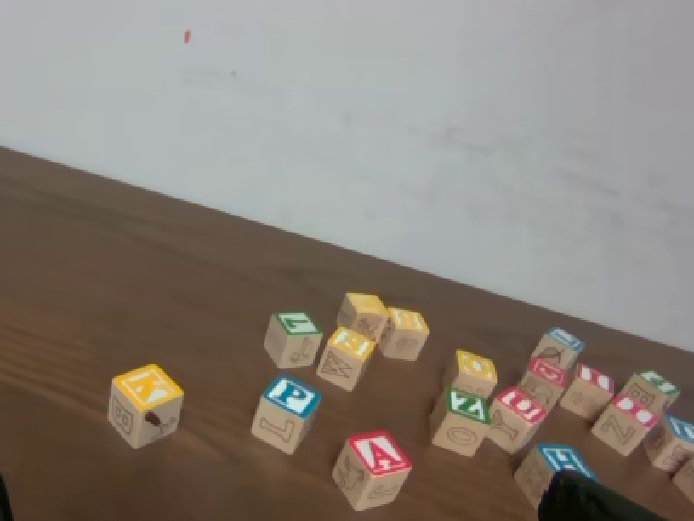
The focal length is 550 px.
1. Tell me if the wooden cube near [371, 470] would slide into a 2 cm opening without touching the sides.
No
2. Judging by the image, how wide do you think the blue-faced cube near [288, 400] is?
3.2 cm
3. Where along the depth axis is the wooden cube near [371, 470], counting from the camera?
29.8 cm
